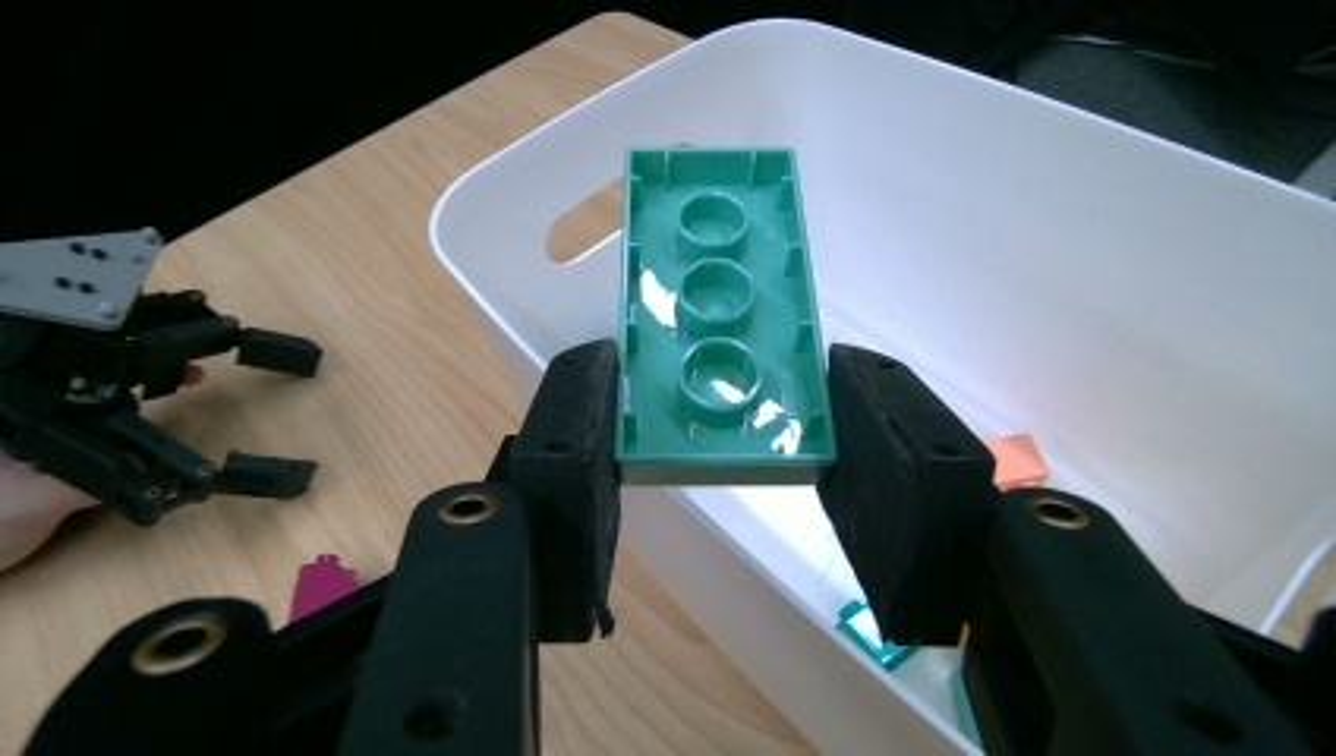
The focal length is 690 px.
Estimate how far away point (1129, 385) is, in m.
0.251
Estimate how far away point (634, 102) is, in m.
0.267
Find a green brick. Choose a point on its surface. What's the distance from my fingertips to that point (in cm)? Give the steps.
Where the fingertips would meet: at (720, 417), depth: about 11.2 cm
Green brick: at (719, 335), depth: about 11.2 cm
Forward = object depth - fingertip depth = 11.2 - 11.2 = 0.0 cm
Right of the fingertips: about 0.0 cm
Down from the fingertips: about -1.3 cm
Straight-line distance = sqrt(forward^2 + right^2 + down^2) = sqrt(0.0^2 + 0.0^2 + (-1.3)^2) = 1.3 cm
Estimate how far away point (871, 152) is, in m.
0.286
